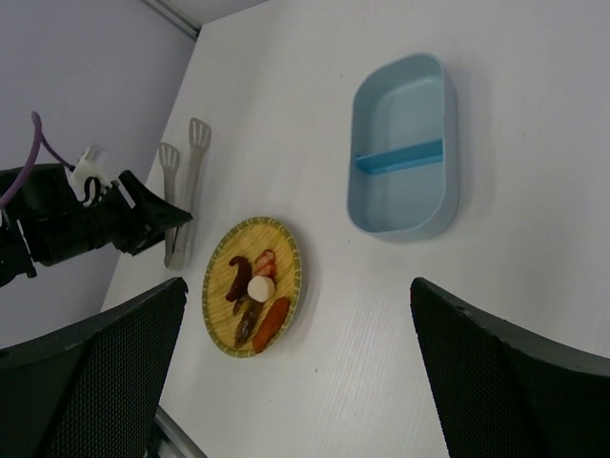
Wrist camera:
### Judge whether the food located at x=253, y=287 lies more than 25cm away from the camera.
yes

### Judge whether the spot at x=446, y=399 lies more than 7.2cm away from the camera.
yes

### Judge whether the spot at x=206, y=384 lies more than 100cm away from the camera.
no

